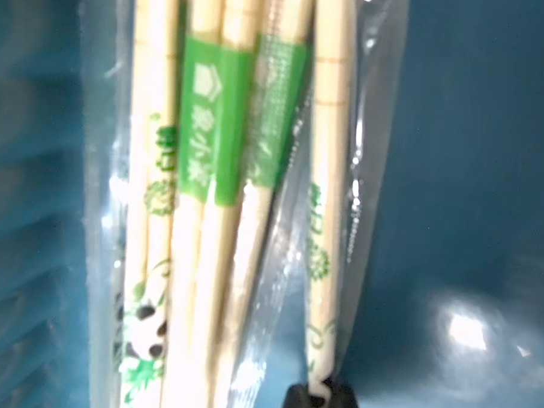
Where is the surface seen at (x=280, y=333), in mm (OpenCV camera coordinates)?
(3, 28, 97)

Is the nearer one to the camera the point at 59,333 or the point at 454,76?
the point at 454,76

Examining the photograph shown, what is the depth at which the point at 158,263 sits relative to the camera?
8.9 centimetres

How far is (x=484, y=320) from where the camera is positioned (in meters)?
0.082

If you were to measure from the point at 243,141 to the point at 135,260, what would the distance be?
35mm

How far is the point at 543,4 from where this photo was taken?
5.6 cm

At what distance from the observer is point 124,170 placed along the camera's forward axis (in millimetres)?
93

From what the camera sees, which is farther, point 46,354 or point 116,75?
point 46,354

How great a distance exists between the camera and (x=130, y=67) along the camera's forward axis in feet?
0.264

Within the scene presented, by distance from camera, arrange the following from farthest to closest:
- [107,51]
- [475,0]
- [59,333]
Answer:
[59,333], [107,51], [475,0]

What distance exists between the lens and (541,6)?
2.20 inches

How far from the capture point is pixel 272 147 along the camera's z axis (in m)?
0.077

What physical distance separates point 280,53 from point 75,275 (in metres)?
0.078

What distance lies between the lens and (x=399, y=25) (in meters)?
0.064

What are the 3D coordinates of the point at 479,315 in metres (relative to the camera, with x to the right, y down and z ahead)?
(0.044, 0.022, 0.082)

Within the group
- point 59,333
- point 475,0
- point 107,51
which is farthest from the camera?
point 59,333

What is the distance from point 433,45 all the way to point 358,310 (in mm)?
54

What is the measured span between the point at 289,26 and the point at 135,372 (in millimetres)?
80

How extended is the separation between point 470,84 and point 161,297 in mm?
74

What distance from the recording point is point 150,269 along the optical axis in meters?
0.090

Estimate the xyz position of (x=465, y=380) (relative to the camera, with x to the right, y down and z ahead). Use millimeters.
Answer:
(44, 37, 89)

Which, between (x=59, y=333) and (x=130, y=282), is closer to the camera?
(x=130, y=282)

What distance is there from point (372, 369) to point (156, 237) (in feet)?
0.186
